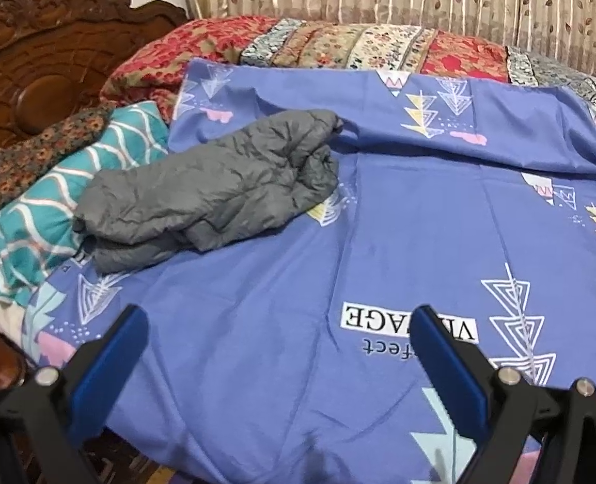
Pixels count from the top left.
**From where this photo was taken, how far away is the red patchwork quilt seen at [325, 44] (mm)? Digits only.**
695

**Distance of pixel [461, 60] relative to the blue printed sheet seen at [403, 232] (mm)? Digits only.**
569

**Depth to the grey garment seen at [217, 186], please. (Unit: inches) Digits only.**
18.1

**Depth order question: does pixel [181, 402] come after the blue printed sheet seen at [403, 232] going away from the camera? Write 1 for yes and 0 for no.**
0

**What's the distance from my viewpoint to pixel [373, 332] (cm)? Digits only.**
34.4

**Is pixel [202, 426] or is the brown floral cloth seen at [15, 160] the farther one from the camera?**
brown floral cloth seen at [15, 160]

